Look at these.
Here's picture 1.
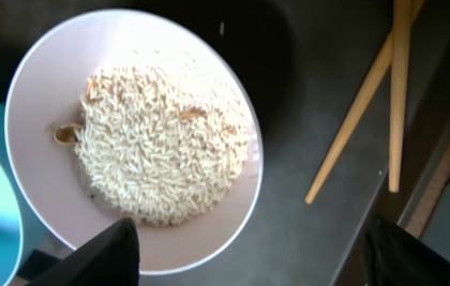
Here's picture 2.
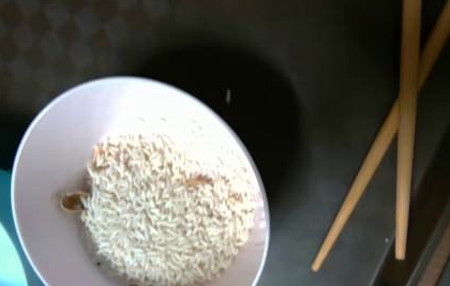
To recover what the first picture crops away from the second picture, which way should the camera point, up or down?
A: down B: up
B

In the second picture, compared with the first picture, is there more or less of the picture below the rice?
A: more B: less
B

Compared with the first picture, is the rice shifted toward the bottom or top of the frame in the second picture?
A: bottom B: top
A

